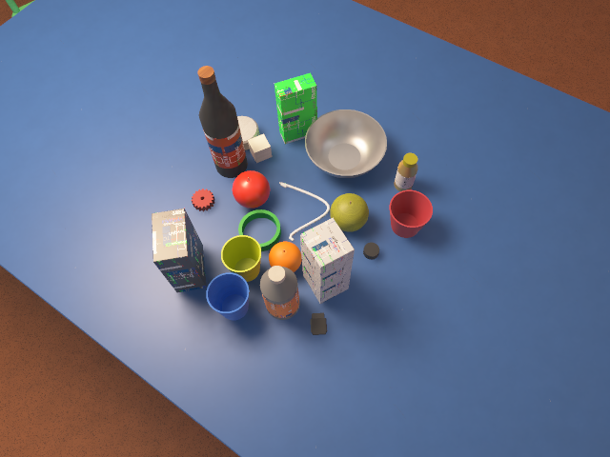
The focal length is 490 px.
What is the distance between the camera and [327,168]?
1.141 metres

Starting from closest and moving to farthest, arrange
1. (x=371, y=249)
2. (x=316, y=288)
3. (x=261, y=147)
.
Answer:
1. (x=316, y=288)
2. (x=371, y=249)
3. (x=261, y=147)

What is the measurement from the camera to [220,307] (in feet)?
3.263

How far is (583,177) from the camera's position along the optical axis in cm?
112.8

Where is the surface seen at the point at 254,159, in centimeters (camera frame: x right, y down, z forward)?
(-11.9, -16.5, 116.6)

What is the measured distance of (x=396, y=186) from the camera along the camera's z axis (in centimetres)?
111.5

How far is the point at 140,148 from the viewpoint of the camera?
119.8 cm

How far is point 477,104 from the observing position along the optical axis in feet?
4.046

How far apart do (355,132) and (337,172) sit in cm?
11.6

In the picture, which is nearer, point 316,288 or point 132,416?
point 316,288

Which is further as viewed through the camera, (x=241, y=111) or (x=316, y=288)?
(x=241, y=111)

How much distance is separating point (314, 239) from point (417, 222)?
32.8 cm

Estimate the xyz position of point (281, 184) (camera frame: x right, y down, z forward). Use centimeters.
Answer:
(-5.4, -10.3, 113.3)

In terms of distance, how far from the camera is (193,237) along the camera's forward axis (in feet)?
3.172

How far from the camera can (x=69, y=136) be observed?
1.219 m

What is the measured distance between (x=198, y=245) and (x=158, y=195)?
0.199m

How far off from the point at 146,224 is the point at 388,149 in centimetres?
59.1
